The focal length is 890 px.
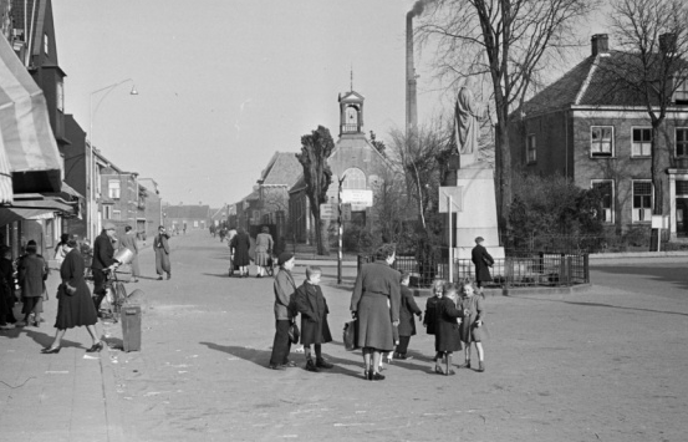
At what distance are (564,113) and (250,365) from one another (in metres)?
41.9

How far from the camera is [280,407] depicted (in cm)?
890

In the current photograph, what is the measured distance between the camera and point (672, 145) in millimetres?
50565

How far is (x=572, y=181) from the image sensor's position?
48573mm

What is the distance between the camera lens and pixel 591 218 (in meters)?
43.9

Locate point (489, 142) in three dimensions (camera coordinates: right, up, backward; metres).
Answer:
(9.24, 4.98, -56.37)

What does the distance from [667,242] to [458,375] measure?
128 ft

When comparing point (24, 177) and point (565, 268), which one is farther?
point (565, 268)

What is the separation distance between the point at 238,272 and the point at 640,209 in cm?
2609

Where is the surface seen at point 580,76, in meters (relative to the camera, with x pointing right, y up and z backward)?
(13.86, 8.46, -52.10)

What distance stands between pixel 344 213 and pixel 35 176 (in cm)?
2249

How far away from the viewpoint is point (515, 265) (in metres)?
24.6

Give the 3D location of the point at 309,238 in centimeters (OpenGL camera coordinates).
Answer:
(-294, -147, -7473)

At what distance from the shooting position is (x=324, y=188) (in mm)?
54779

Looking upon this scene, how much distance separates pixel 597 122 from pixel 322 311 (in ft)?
137

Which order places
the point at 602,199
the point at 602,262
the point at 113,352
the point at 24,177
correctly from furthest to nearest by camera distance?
the point at 602,199 > the point at 602,262 > the point at 113,352 > the point at 24,177

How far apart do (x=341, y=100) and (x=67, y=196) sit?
63.0 m

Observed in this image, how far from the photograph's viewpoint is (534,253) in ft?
85.8

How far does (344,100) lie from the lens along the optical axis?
7778 centimetres

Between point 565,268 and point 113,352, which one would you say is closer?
point 113,352

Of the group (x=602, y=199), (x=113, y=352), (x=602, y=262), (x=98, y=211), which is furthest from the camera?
(x=98, y=211)

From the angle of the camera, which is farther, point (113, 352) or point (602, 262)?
point (602, 262)

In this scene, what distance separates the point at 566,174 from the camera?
4982 centimetres
